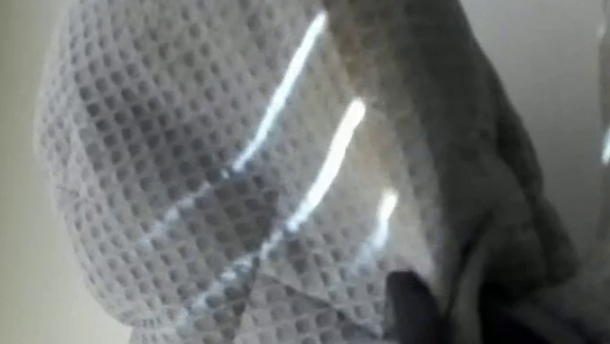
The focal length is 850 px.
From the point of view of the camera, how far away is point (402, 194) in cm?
14.4

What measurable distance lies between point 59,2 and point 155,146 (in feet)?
0.585

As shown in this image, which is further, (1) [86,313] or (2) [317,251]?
(1) [86,313]

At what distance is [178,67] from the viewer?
157 millimetres

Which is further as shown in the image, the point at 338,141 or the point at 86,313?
the point at 86,313

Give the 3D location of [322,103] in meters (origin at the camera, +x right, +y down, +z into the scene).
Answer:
(0.003, -0.012, 0.149)

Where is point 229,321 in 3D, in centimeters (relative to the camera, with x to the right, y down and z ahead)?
(-1.4, 2.8, 15.4)

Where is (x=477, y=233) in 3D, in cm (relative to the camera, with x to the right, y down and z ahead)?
(3.0, 1.1, 14.6)

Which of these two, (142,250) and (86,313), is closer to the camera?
(142,250)

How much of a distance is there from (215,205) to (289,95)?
0.025 meters

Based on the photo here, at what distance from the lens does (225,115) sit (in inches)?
6.17

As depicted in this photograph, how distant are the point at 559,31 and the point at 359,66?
0.386ft

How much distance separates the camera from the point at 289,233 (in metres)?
0.155

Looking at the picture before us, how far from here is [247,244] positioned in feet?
0.513

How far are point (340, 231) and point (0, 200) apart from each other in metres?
0.194

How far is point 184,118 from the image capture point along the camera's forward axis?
158 mm

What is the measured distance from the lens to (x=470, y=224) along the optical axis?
145mm

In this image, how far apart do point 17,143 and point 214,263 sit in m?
0.177

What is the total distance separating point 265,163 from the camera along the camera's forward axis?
15.6 centimetres

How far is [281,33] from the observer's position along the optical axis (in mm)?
151
